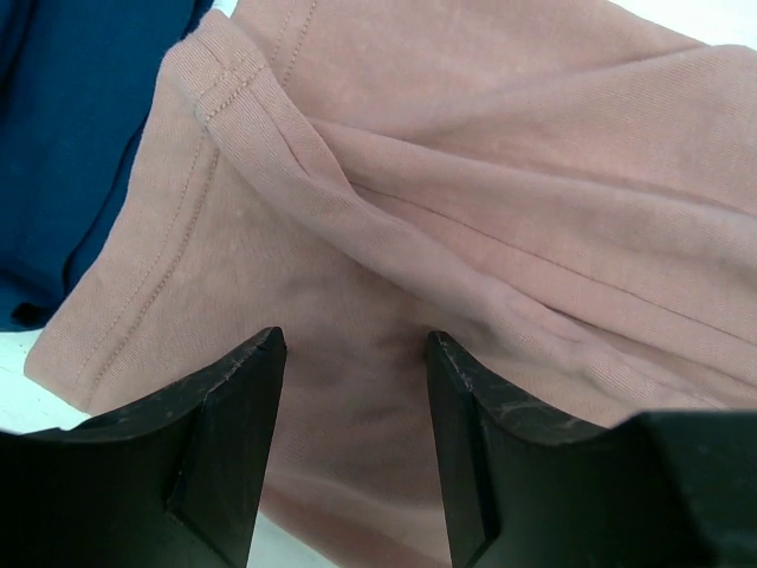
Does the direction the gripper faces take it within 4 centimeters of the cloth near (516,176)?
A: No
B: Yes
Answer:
A
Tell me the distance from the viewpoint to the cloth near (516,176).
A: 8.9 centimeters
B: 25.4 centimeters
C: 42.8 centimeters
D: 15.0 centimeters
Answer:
D
